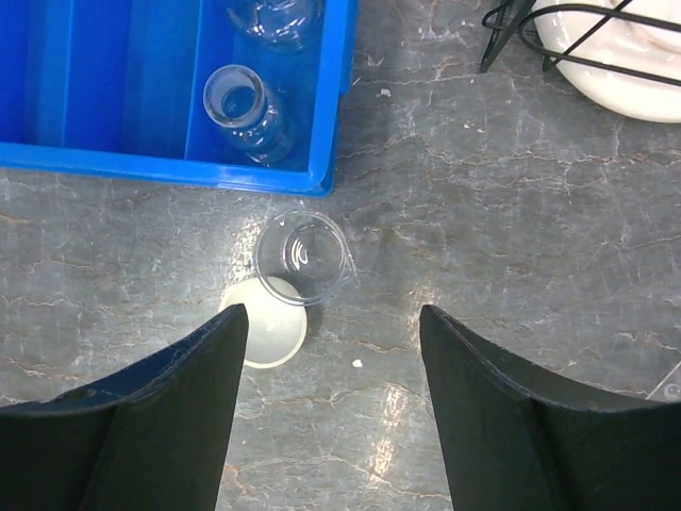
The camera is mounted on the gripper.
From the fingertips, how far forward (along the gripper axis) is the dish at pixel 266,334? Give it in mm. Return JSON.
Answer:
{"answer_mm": 72}
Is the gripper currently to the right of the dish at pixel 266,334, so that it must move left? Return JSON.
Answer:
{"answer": true}
